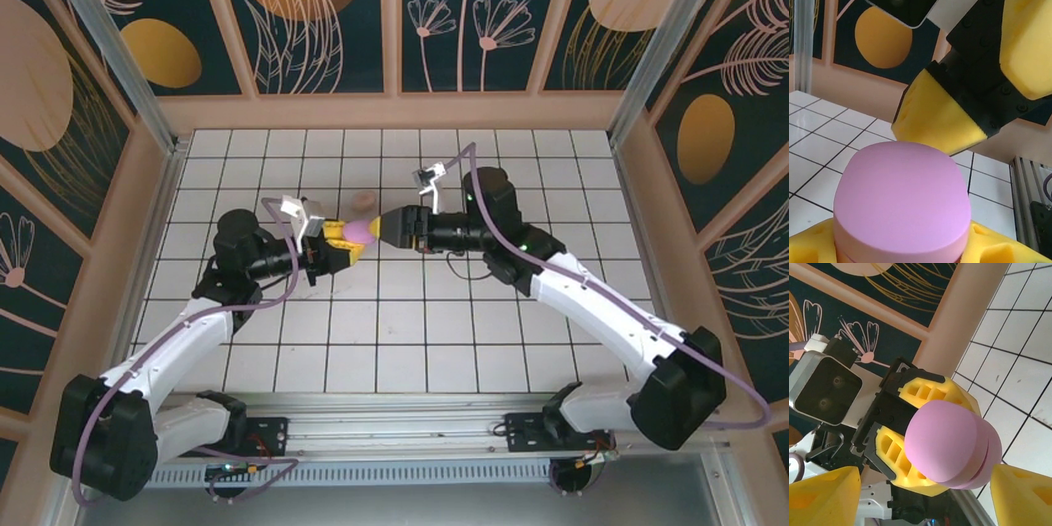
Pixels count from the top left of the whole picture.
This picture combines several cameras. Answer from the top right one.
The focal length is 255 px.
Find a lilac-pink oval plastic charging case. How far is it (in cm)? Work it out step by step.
Pixel: (902, 213)
Endpoints: (833, 202), (970, 217)
Size in pixels = sqrt((970 - 833)^2 + (217 - 202)^2) = 138 px
True size ≈ 3.6 cm
Depth = focal length * true size / size in pixels = 255 * 3.6 / 138 = 6.7 cm
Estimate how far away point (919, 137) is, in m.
0.129
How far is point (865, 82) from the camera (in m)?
0.814
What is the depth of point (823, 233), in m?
0.074
